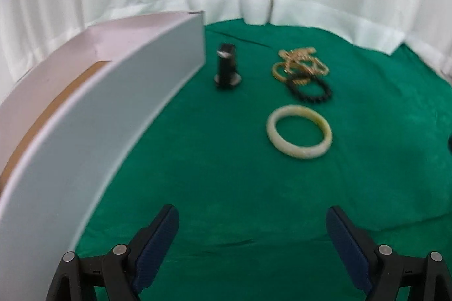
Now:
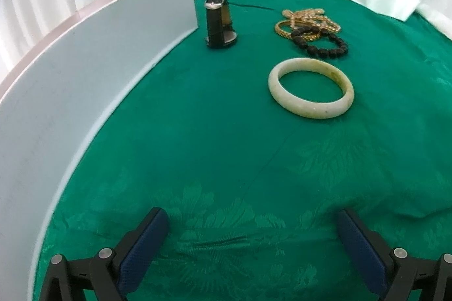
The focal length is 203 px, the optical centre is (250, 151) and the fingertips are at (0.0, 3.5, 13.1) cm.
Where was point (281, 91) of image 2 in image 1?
[275, 135]
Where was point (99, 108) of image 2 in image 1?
[125, 136]
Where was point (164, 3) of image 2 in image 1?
[180, 44]
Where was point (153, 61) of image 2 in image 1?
[169, 96]
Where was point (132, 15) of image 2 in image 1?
[155, 57]
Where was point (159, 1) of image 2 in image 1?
[177, 42]
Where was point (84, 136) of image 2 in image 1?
[114, 160]
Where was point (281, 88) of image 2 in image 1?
[276, 133]
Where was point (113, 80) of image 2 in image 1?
[138, 114]
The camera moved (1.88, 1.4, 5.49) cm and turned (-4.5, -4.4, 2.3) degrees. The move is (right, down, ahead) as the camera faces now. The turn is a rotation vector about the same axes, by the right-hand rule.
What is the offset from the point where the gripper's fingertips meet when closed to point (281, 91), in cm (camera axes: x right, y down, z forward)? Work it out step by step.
Match in image 1: (275, 135)
Lens distortion: too large to triangulate
Depth by eye ~ 15.4 cm
Right of the camera ~ 2.4 cm
Down from the camera ~ -4.8 cm
Offset = (right, down, depth) - fingertips = (2.4, -4.8, 15.4) - (0.0, 3.5, 13.1) = (2.4, -8.3, 2.3) cm
Would closing now pinch that exact spot? no
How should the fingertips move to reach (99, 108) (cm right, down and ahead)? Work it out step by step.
Match in image 1: (125, 136)
Lens distortion: too large to triangulate
Depth by eye ~ 14.6 cm
Right of the camera ~ -14.0 cm
Down from the camera ~ -4.0 cm
Offset = (right, down, depth) - fingertips = (-14.0, -4.0, 14.6) - (0.0, 3.5, 13.1) = (-14.0, -7.5, 1.5) cm
Would closing now pinch that exact spot? no
